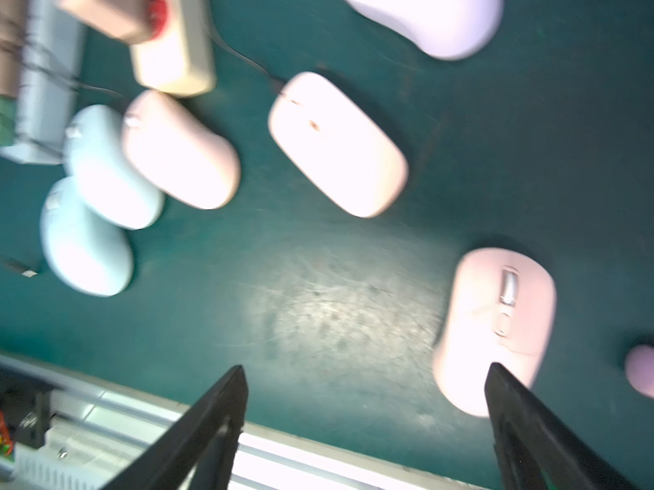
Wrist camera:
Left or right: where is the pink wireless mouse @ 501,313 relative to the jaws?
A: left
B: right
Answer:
B
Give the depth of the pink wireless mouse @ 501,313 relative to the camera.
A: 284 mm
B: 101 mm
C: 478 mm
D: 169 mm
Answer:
D
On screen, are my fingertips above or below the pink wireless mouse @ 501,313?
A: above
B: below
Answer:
B
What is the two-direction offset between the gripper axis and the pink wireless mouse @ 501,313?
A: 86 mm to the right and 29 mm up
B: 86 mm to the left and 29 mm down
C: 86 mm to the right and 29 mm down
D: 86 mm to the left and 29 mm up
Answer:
C
